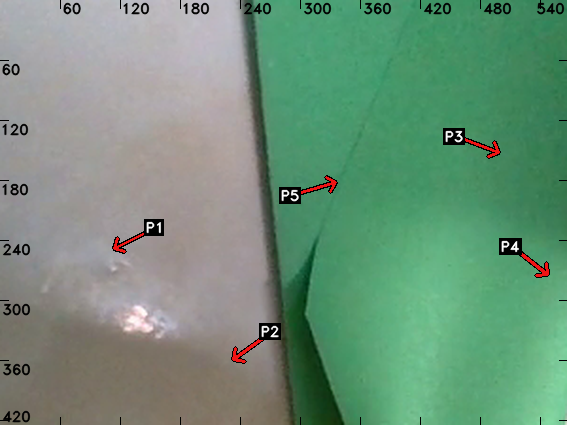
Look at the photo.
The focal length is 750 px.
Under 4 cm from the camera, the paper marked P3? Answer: no
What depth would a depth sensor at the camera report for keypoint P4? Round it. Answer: I'd estimate 10 cm.
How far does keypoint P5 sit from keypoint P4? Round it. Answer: 4 cm or so.
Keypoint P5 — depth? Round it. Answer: 7 cm, roughly.
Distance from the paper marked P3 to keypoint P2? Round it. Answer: approx 4 cm
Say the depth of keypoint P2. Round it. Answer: Its depth is about 7 cm.
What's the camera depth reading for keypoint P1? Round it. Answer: The camera is 6 cm from keypoint P1.
